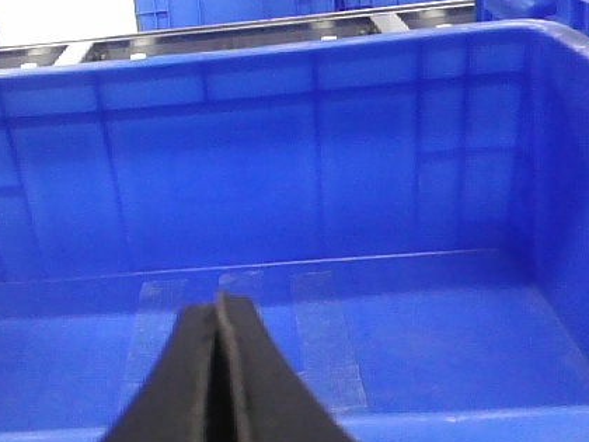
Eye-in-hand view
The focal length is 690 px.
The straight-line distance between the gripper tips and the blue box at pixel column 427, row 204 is 0.383 m.
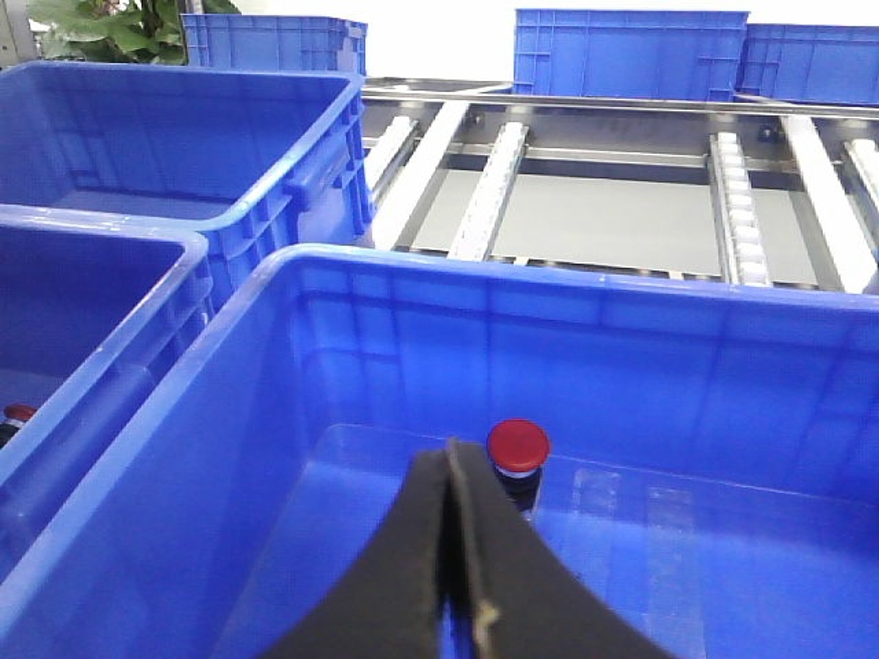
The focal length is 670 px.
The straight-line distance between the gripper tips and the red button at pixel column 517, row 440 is 0.313 m.
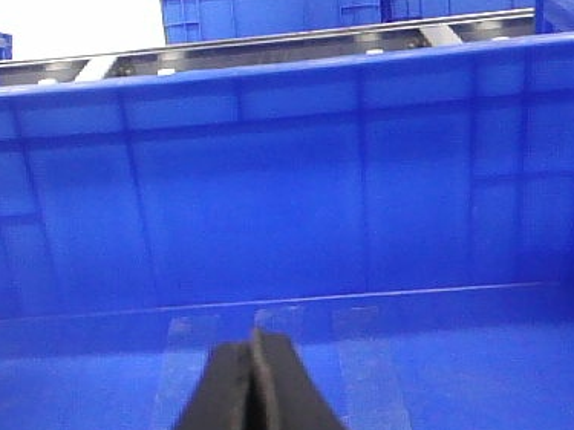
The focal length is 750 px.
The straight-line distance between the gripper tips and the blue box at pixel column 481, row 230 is 0.381 m.
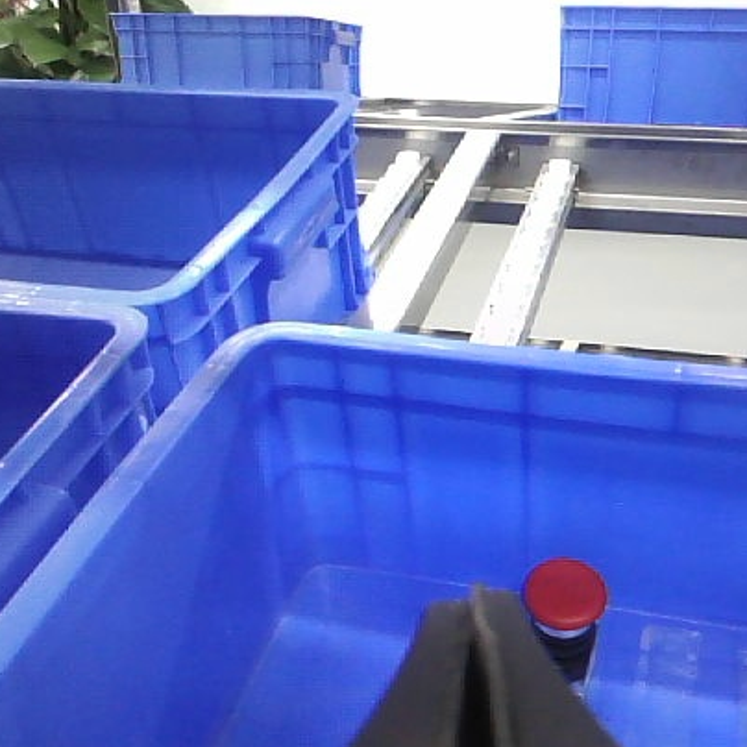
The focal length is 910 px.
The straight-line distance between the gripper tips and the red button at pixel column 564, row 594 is 0.312 m.
